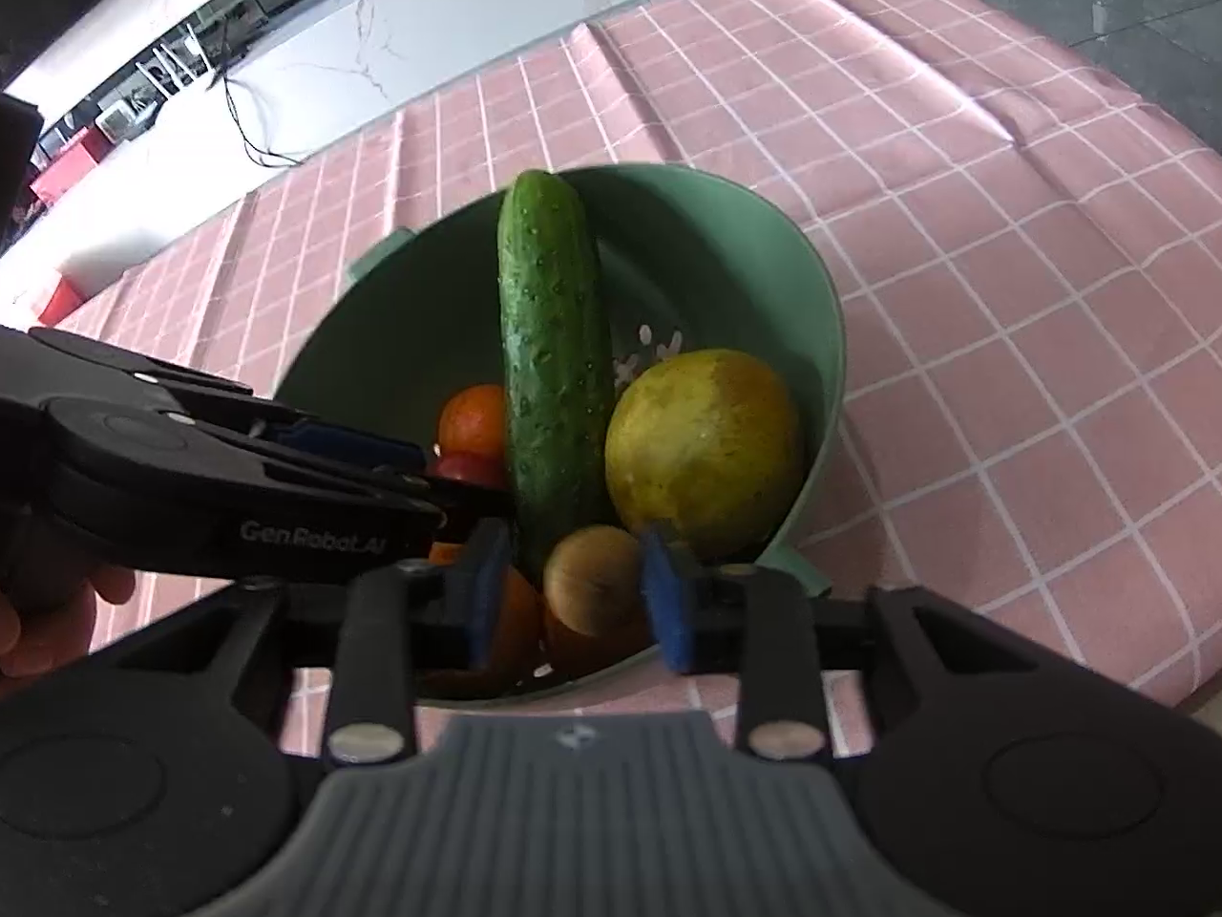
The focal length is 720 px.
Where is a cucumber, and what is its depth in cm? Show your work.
Location: (554, 324)
Edges: (505, 380), (613, 372)
Size in pixels = √((613 - 505)² + (380 - 372)²) = 108 px
Real size ≈ 3.6 cm
Depth = focal length · real size / size in pixels = 720 · 3.6 / 108 = 24.0 cm
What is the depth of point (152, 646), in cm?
6.8
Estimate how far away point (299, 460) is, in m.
0.150
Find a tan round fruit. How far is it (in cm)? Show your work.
Location: (703, 445)
Edges: (605, 459), (802, 450)
Size in pixels = √((802 - 605)² + (459 - 450)²) = 197 px
Real size ≈ 5.8 cm
Depth = focal length · real size / size in pixels = 720 · 5.8 / 197 = 21.2 cm
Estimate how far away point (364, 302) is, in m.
0.273
